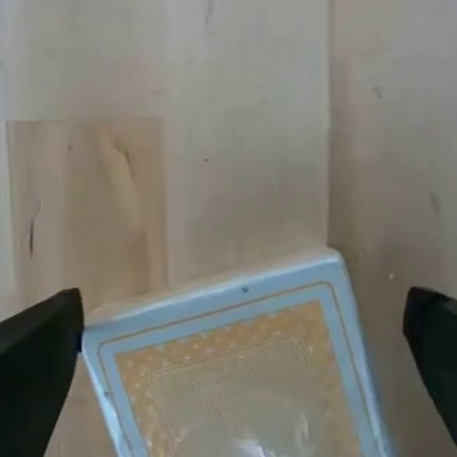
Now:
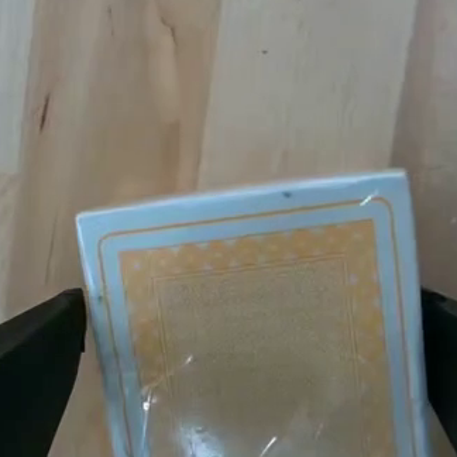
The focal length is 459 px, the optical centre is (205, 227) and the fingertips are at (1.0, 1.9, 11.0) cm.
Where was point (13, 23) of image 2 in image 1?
out of view
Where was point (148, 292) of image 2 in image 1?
[144, 384]
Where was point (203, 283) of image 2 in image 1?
[187, 370]
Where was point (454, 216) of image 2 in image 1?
[392, 272]
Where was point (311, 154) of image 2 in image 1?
[260, 240]
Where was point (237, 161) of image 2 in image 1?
[198, 257]
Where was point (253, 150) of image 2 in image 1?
[210, 245]
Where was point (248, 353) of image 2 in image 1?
[233, 420]
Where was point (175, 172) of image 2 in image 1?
[147, 274]
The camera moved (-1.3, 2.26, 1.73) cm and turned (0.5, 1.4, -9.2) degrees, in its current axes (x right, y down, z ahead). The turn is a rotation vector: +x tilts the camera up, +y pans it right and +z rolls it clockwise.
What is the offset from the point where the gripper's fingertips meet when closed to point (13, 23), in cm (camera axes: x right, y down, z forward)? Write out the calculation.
In image 1: out of view, so can't triangulate
Depth by eye ≈ 10.2 cm
Right of the camera = (x - centre x) * depth / focal length = (13 - 205) * 10.2 / 459 = -4.3 cm
Down from the camera = (y - centre y) * depth / focal length = (23 - 227) * 10.2 / 459 = -4.5 cm
Offset = (right, down, depth) - fingertips = (-4.3, -4.5, 10.2) - (1.0, 1.9, 11.0) = (-5.3, -6.4, -0.8) cm
If I closed now, would that point be between the fingertips? no
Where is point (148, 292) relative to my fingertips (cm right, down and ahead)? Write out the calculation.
In image 1: (144, 384)
Lens distortion: small
Corrected for the turn = (144, 384) rotated by (-0.5, -1.4, 9.2) degrees = (108, 376)
Disparity in y = 376 - 292 = 84 px
Pixels from centre = 376 - 227 = 149 px
Depth = (focal length * move down - pixels from centre * move ahead) / disparity = (459 * 2.26 - 149 * 1.73) / 84 = (1037.34 - 257.77) / 84 = 779.57 / 84 = 9.3 cm
Right of the camera = (x - centre x) * depth / focal length = (148 - 205) * 9.3 / 459 = -1.2 cm
Down from the camera = (y - centre y) * depth / focal length = (292 - 227) * 9.3 / 459 = 1.3 cm
Offset = (right, down, depth) - fingertips = (-1.2, 1.3, 9.3) - (1.0, 1.9, 11.0) = (-2.2, -0.6, -1.7) cm
If I closed now, would that point be between the fingertips? maybe
